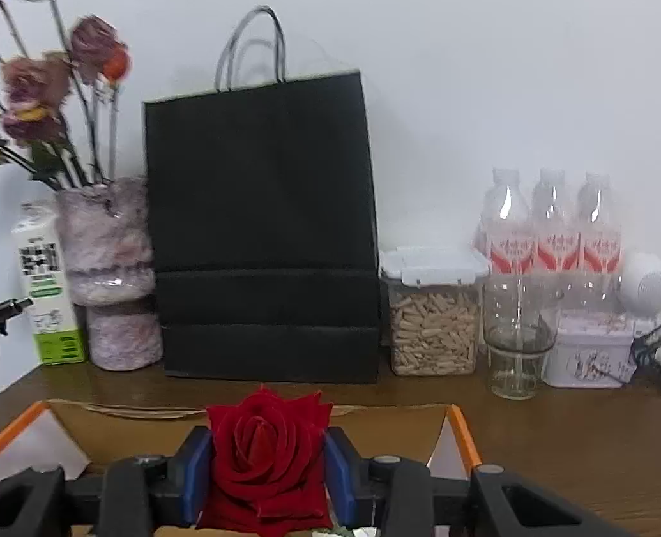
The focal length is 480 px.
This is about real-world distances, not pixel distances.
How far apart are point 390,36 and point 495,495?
56.8cm

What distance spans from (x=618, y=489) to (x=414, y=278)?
0.28 metres

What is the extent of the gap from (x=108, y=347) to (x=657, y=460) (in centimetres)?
62.9

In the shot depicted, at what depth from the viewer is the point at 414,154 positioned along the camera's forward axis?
0.57 m

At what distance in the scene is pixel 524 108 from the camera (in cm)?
53.6

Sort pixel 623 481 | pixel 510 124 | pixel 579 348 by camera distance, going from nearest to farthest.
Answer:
1. pixel 623 481
2. pixel 579 348
3. pixel 510 124

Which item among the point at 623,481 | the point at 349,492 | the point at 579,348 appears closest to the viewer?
the point at 349,492

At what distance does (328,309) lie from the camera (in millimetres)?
503

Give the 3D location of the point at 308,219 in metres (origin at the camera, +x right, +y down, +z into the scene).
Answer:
(-0.022, -0.050, 0.488)

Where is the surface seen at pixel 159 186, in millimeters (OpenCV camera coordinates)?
(-188, -96, 505)

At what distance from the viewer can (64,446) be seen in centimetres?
33.1

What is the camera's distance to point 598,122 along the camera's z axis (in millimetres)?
524

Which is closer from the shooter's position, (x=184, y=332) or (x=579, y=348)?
(x=579, y=348)

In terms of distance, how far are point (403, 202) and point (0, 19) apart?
71.1 cm

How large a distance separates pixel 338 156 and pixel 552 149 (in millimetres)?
285

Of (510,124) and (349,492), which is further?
(510,124)

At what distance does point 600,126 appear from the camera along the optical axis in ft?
1.72

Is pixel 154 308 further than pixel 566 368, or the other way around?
pixel 154 308

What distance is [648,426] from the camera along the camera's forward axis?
37.2 cm

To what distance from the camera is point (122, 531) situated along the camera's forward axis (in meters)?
0.06

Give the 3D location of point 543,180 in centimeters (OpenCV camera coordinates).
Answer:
(26.2, -11.2, 53.4)

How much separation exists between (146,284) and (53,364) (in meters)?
0.21

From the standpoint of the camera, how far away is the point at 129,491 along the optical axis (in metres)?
0.07
